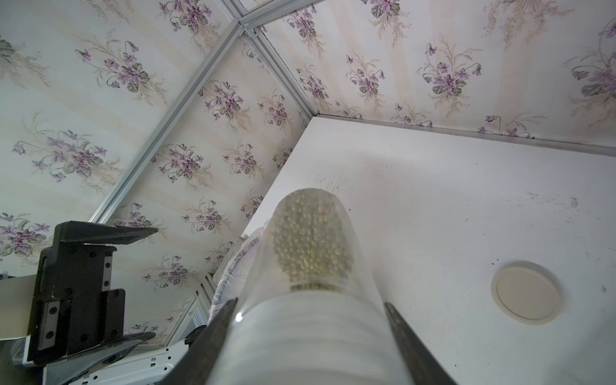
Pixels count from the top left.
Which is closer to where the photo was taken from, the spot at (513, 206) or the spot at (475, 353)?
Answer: Should be the spot at (475, 353).
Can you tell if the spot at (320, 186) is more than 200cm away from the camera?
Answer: no
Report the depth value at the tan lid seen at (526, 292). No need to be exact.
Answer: The tan lid seen at (526, 292) sits about 35cm away.
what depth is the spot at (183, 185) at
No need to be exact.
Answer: I'd say 69cm.
